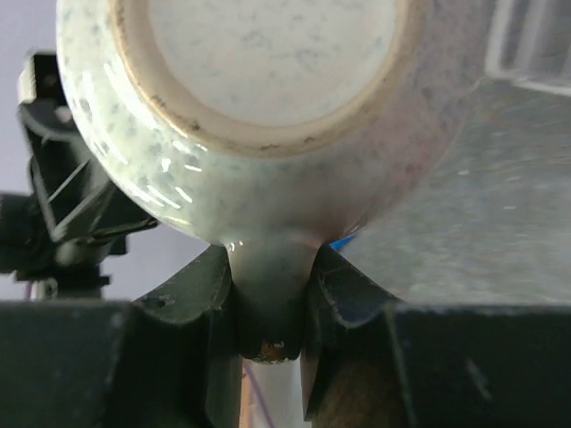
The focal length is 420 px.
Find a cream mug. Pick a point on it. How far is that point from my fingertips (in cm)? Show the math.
Where the fingertips would meet: pixel (271, 227), depth ≈ 14.9 cm
Cream mug: pixel (211, 40), depth ≈ 6.9 cm
Forward = object depth − fingertip depth = 6.9 − 14.9 = -8.0 cm
Right of the fingertips ≈ -0.9 cm
Down from the fingertips ≈ -4.0 cm
Distance = √(forward² + right² + down²) = √((-8.0)² + (-0.9)² + (-4.0)²) = 9.0 cm
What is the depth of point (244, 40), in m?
0.07
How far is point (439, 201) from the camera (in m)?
0.45
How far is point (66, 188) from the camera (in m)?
0.24
